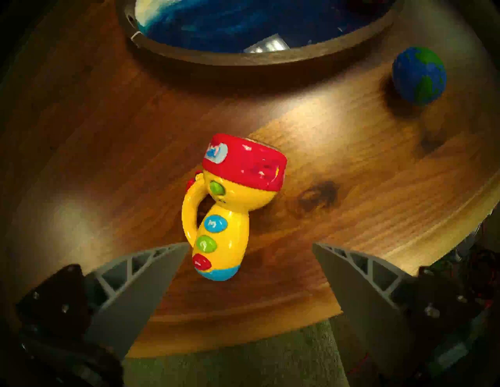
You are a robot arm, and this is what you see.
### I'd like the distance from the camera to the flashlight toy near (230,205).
16.9 cm

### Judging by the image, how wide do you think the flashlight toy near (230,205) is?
7.6 cm

